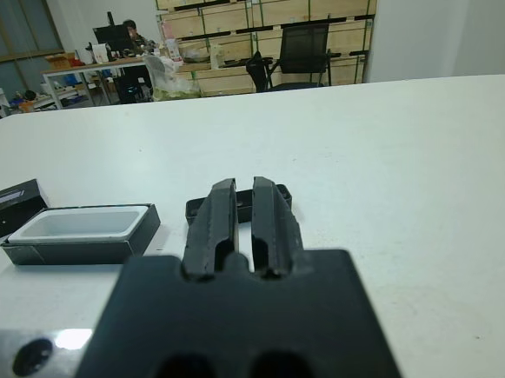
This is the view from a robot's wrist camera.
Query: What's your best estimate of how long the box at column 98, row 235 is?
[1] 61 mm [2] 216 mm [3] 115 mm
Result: 3
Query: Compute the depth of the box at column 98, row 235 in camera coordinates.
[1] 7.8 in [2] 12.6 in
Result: 1
